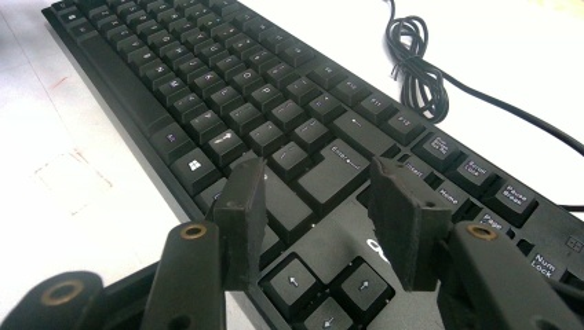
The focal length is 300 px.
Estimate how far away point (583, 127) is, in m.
0.19
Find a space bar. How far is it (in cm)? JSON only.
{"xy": [150, 117], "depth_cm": 16.6}
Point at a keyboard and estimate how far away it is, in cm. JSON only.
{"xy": [226, 94], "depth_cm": 17.3}
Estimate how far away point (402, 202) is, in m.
0.08
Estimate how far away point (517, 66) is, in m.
0.23
